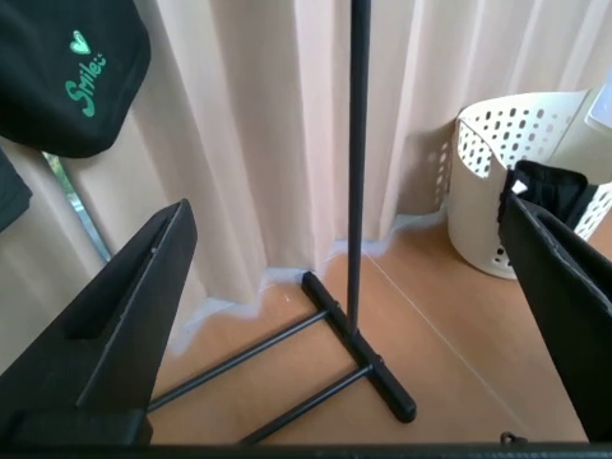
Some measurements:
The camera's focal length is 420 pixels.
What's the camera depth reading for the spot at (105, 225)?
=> Roughly 644 millimeters
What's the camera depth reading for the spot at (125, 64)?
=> Roughly 513 millimeters
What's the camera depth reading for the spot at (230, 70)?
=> Roughly 685 millimeters
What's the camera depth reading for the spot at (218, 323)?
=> Roughly 986 millimeters
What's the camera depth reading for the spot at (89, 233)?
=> Roughly 651 millimeters
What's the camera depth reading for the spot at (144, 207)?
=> Roughly 712 millimeters
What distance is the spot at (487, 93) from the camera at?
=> Roughly 1007 millimeters
